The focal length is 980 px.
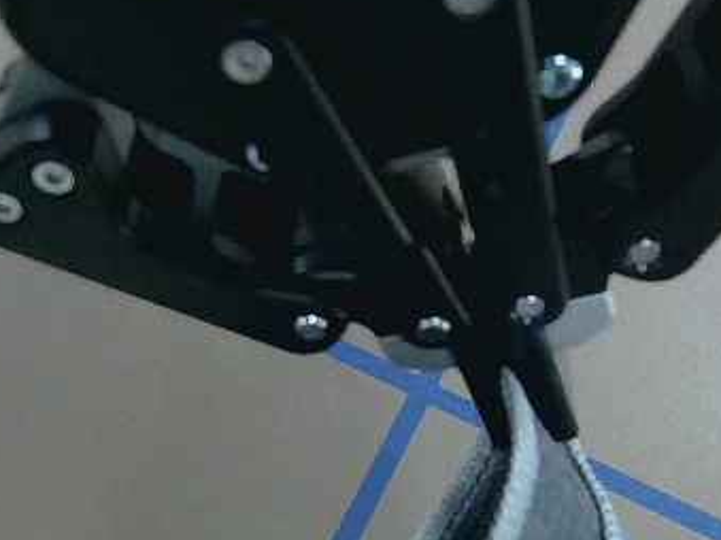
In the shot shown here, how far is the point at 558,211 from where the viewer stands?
13.4 cm

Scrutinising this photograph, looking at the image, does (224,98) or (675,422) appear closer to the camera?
(224,98)

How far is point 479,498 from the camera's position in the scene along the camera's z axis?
0.169 metres

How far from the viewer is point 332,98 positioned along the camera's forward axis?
0.339 ft

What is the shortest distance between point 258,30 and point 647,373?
386 mm

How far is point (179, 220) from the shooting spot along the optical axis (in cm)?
13.0

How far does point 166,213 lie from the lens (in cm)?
12.9

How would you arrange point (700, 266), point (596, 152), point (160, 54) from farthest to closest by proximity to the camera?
point (700, 266) > point (596, 152) > point (160, 54)

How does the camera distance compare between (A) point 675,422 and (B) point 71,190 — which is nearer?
(B) point 71,190

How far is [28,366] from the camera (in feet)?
1.400

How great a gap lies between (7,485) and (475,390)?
0.992 ft

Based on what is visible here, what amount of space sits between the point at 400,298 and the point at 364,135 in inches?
1.25

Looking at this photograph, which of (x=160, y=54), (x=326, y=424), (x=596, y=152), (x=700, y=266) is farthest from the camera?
(x=700, y=266)

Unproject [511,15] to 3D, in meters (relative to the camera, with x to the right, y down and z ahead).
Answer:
(0.014, -0.024, 0.095)

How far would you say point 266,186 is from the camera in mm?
136

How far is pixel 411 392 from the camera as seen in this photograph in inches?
17.09

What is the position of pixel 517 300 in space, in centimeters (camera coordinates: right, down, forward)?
(2.2, 0.4, 13.4)

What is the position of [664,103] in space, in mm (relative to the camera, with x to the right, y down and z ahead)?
(38, -21, 125)

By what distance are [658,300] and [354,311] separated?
1.183ft

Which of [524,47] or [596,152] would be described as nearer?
[524,47]

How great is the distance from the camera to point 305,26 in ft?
0.315

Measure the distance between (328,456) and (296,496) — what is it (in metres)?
0.022
